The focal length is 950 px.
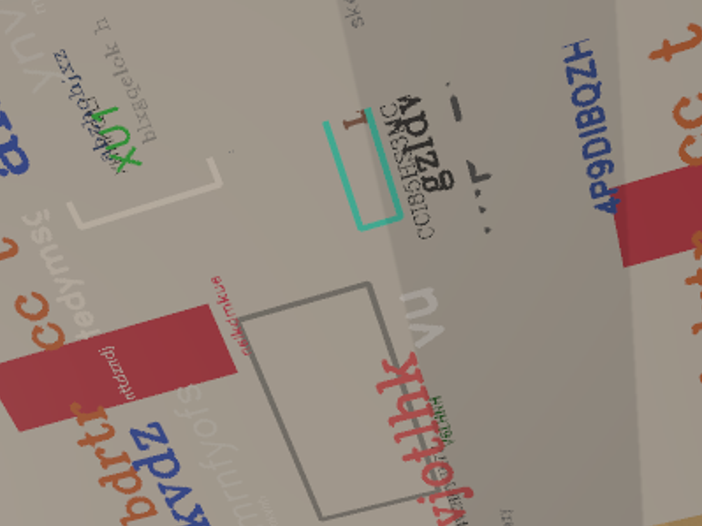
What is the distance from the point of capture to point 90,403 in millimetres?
222

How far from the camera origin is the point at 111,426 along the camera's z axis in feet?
0.738

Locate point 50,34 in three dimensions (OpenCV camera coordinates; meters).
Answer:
(-0.058, -0.044, 0.183)

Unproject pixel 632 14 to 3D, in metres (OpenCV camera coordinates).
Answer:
(0.053, -0.047, 0.185)

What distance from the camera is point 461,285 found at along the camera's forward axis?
0.689 ft

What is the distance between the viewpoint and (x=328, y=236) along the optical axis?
0.669ft

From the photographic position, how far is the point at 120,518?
238mm

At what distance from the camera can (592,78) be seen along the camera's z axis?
190mm

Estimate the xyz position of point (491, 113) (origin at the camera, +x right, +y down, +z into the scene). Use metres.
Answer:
(0.028, -0.030, 0.193)

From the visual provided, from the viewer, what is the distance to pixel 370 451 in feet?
0.754

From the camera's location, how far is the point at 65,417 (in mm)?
224

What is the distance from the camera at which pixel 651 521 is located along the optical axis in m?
0.242
